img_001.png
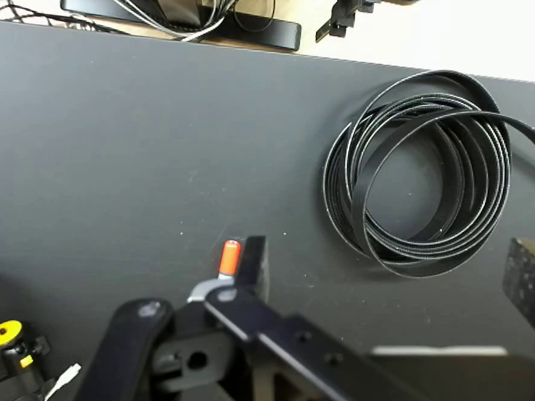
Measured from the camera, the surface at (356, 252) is 0.553 metres away.
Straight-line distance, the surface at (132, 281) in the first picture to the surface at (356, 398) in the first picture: 0.492 metres.
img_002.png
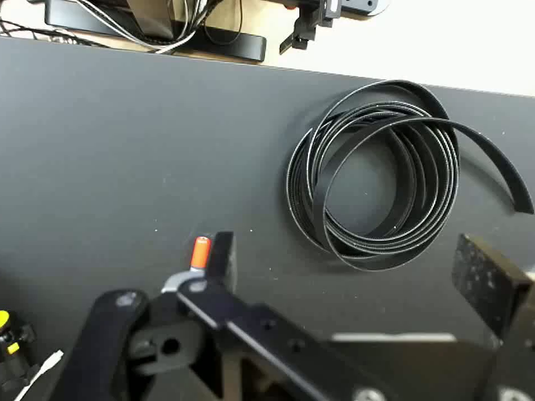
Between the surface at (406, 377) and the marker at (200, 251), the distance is 0.446 metres.
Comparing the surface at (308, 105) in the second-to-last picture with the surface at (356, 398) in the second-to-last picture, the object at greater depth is the surface at (308, 105) in the second-to-last picture.
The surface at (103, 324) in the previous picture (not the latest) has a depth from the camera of 0.534 metres.
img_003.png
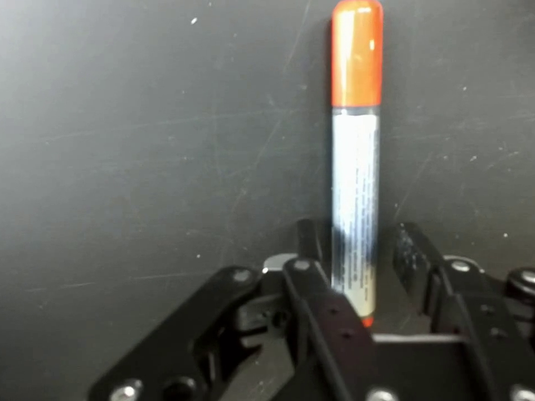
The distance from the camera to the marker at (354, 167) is 0.154 metres.
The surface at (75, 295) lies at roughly 0.186 metres from the camera.
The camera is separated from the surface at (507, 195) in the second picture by 0.598 metres.
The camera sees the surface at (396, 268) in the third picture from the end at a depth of 0.534 metres.
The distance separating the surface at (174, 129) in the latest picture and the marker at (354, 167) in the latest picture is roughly 0.073 metres.
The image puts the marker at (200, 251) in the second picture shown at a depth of 0.514 metres.
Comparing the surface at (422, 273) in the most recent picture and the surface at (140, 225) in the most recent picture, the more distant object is the surface at (140, 225) in the most recent picture.
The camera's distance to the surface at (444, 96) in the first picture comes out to 0.482 metres.
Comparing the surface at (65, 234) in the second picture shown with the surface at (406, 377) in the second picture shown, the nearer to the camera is the surface at (406, 377) in the second picture shown.
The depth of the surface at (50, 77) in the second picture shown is 0.465 metres.
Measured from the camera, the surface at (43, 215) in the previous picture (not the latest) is 0.490 metres away.
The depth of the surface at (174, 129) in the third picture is 0.166 metres.
